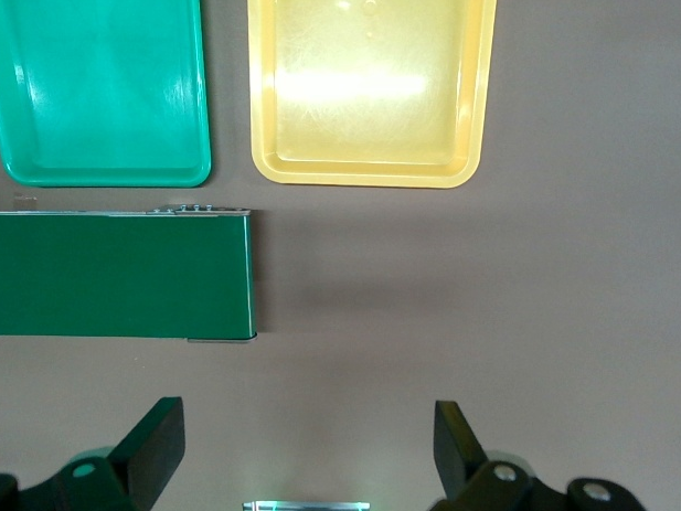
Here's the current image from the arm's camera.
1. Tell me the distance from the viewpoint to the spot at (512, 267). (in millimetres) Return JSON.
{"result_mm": 552}
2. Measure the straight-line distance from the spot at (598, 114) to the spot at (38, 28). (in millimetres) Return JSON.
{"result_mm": 664}
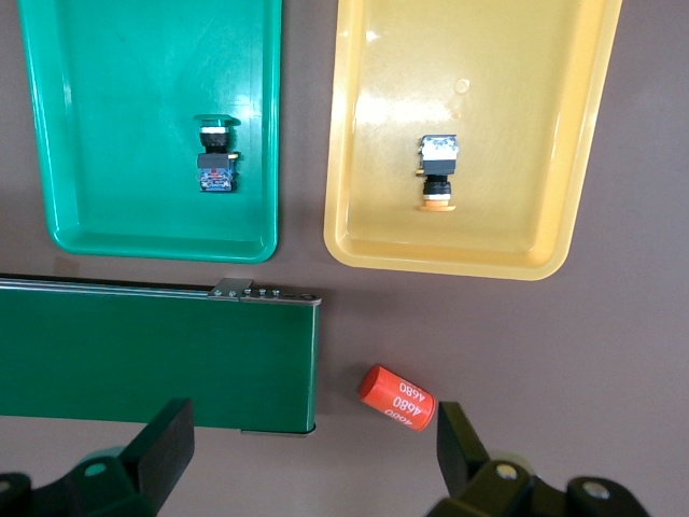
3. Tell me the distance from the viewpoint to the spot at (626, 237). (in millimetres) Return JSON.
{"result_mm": 470}
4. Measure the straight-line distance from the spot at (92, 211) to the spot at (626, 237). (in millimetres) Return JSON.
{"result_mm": 608}
